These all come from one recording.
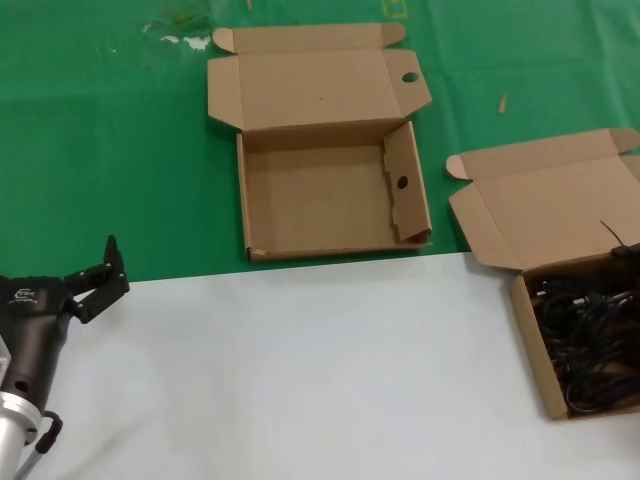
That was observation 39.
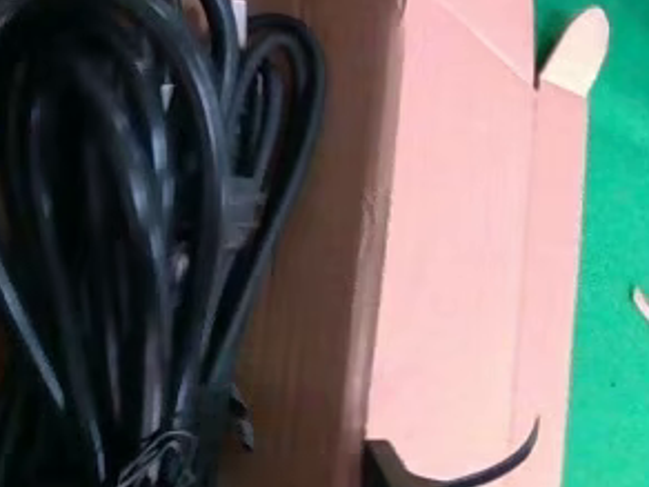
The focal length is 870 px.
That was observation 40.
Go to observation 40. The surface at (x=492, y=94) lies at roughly 31.5 cm from the camera.
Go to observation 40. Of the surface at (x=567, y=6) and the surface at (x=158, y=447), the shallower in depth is the surface at (x=158, y=447).
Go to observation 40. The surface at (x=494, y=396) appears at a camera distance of 33.8 cm.
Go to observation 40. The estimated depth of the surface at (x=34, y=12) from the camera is 13.8 cm.
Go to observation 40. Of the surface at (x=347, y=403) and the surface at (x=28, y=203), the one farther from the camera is the surface at (x=347, y=403).
